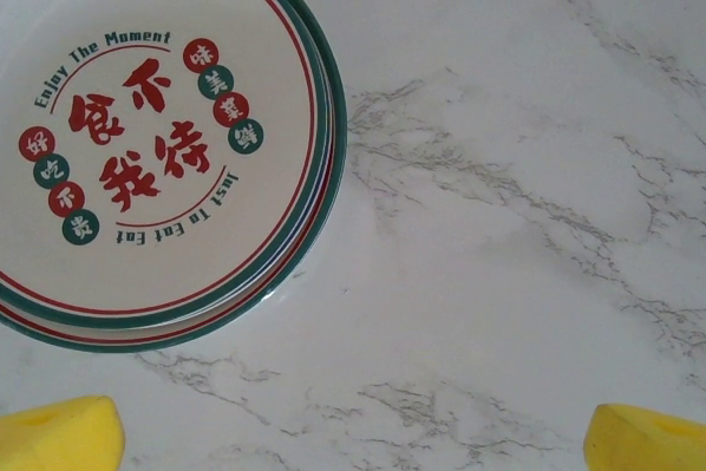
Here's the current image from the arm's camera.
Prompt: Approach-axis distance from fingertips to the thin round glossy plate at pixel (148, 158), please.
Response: Around 14.1cm

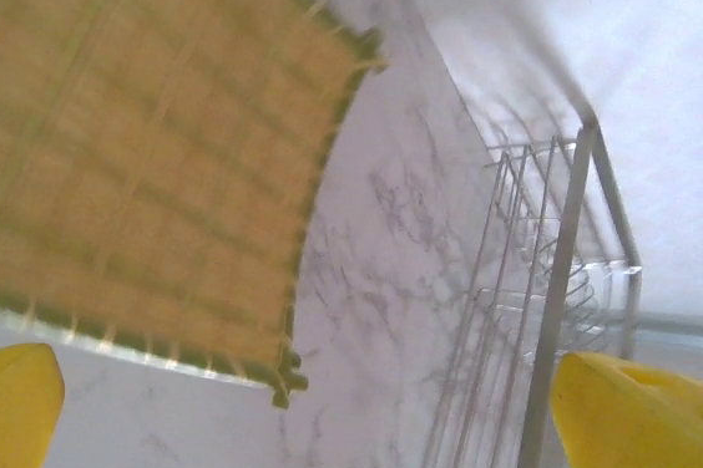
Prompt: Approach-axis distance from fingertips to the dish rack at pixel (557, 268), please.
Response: Around 25.6cm

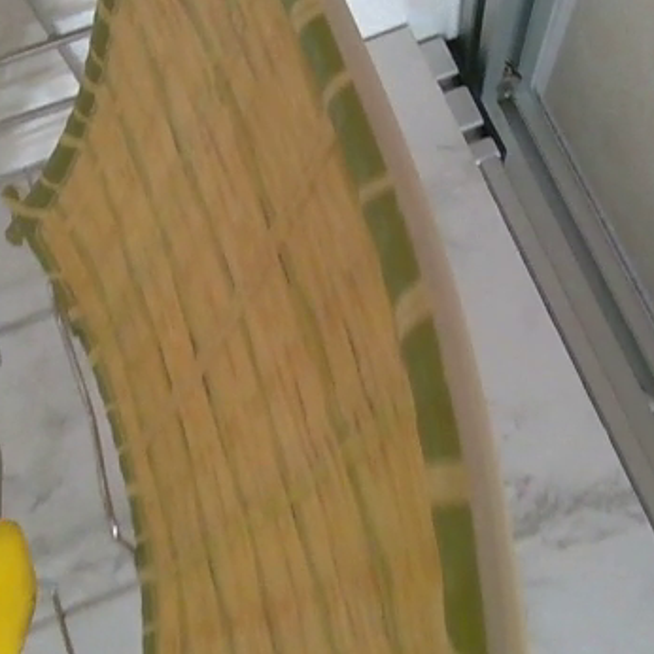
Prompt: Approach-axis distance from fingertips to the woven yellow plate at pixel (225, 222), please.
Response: Around 8.3cm

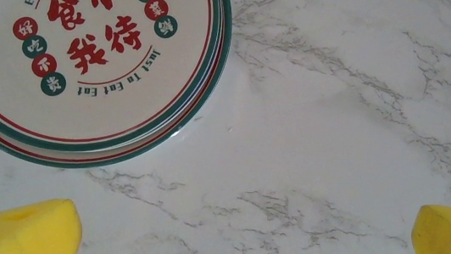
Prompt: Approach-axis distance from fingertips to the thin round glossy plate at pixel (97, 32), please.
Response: Around 15.8cm

